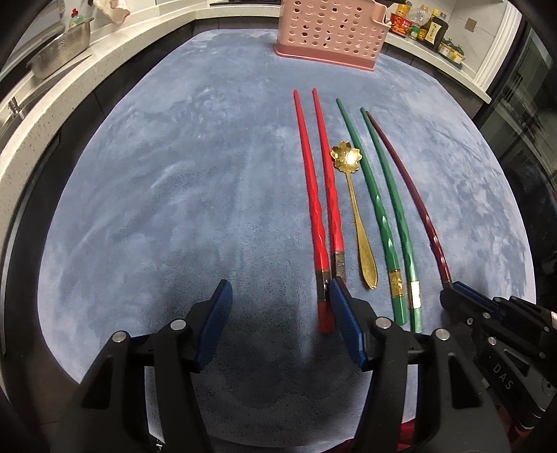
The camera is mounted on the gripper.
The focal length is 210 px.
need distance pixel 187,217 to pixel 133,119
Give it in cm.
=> 16.2
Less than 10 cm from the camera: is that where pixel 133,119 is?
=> Nope
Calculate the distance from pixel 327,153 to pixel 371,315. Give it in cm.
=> 13.7
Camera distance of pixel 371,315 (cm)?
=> 8.1
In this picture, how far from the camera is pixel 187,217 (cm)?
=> 13.9
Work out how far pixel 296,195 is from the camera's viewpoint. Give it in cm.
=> 15.6
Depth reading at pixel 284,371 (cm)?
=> 10.5
